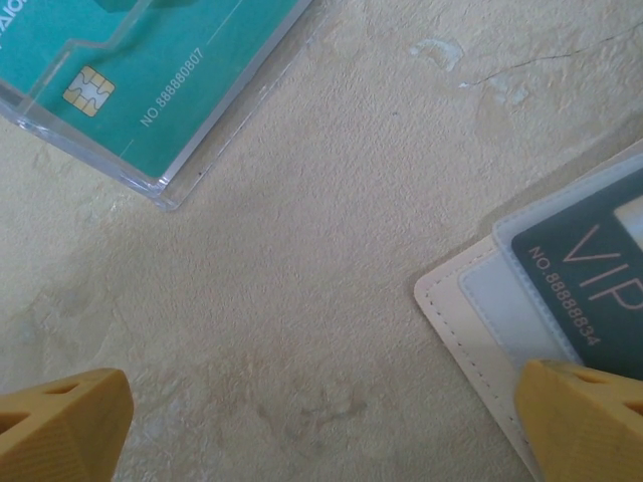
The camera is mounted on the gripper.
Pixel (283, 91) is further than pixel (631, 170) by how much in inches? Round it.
~1 inch
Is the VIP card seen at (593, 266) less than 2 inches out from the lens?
no
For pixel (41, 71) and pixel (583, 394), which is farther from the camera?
pixel (41, 71)
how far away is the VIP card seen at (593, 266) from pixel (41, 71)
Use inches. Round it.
~6 inches
